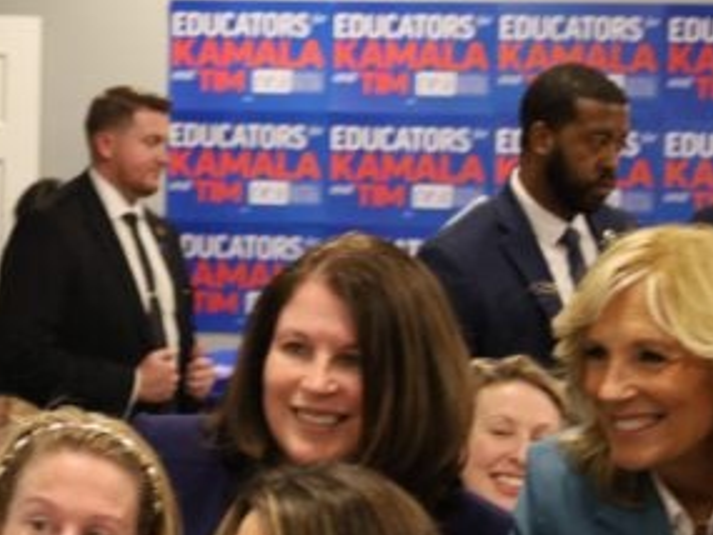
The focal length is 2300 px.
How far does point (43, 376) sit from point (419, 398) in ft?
9.59

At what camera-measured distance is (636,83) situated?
784cm

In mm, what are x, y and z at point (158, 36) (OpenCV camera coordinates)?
(-685, -805, 7982)

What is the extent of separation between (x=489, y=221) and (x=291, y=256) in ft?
10.4

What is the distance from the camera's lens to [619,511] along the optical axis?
2.65 meters

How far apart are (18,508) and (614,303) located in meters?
0.73

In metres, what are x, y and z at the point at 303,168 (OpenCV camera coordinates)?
(-0.18, -0.34, 7.95)

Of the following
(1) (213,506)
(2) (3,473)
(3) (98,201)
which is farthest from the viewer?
(3) (98,201)

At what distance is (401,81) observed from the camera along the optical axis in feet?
25.9

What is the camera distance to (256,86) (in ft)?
26.1

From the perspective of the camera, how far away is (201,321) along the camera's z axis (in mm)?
7994

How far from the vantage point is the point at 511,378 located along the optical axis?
3.92m

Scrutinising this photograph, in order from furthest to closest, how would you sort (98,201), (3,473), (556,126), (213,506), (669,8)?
(669,8), (98,201), (556,126), (213,506), (3,473)

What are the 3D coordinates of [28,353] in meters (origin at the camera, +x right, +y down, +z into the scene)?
(-0.81, 0.22, 5.68)

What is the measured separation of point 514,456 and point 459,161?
406cm

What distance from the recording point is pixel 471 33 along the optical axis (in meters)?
7.88

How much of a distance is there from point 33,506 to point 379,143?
18.4 feet

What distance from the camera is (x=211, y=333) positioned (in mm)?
8014

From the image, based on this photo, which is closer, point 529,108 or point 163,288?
point 529,108

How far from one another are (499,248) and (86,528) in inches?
96.3

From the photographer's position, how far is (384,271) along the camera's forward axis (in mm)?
2898

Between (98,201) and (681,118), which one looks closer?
(98,201)
